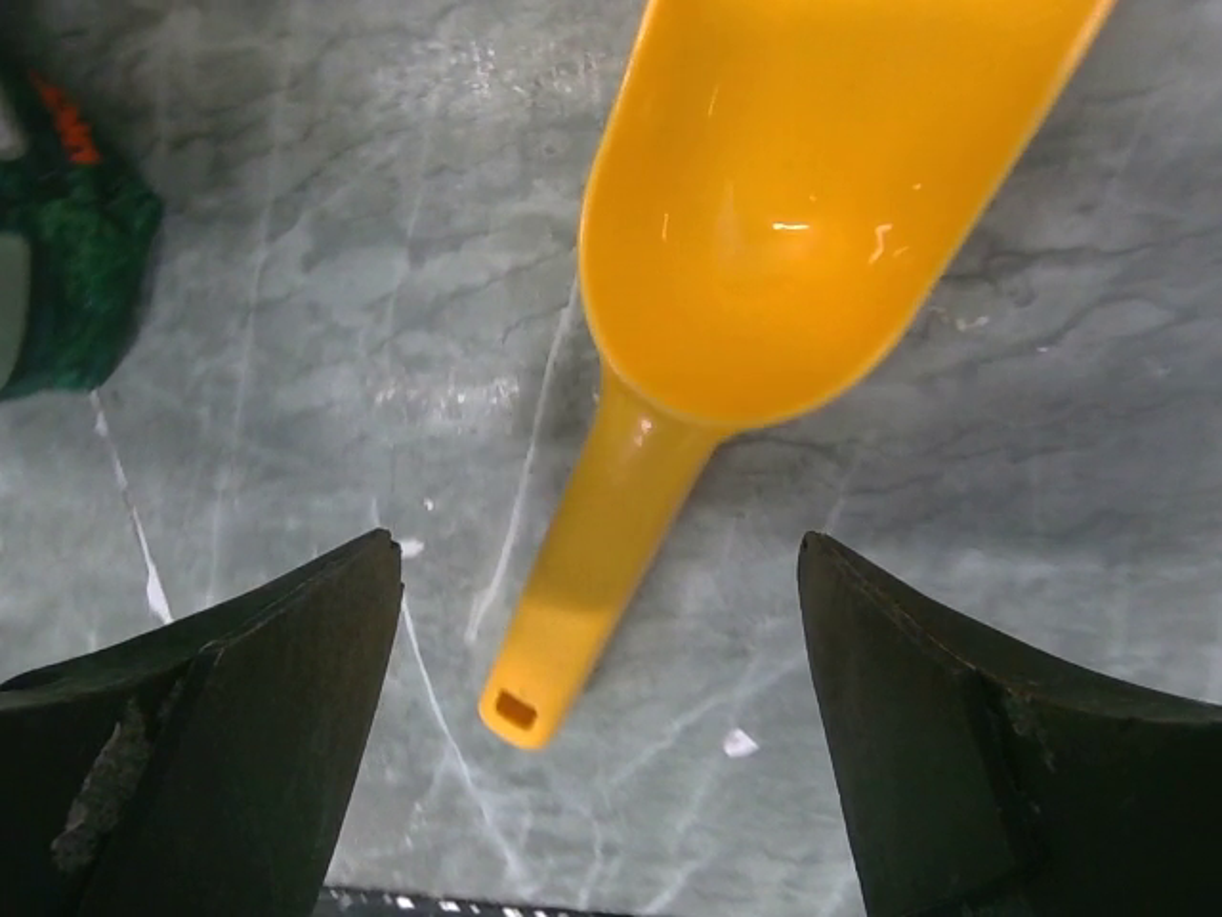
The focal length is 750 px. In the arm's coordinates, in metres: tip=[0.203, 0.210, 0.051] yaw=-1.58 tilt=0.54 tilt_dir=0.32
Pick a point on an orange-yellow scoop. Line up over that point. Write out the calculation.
Orange-yellow scoop: pixel (802, 211)
Spot straight below the gripper: (605, 534)
Gap right in the image ≈ 0.035 m
Gap up in the image ≈ 0.063 m
Image right, in the arm's axes = (cos(yaw), sin(yaw)) = (cos(-1.58), sin(-1.58)) = (-0.009, -1.000)
Image up, in the arm's axes = (-sin(yaw), cos(yaw)) = (1.000, -0.009)
Move = gap right * image right + gap up * image up = 0.035 * (-0.009, -1.000) + 0.063 * (1.000, -0.009) = (0.063, -0.036) m
Goal = tip + move = (0.203, 0.210) + (0.063, -0.036) = (0.266, 0.174) m
Distance to move = sqrt(0.063^2 + (-0.036)^2) = 0.073 m
Lined up already (within 0.02 m)? 0.073 >= 0.02, so no
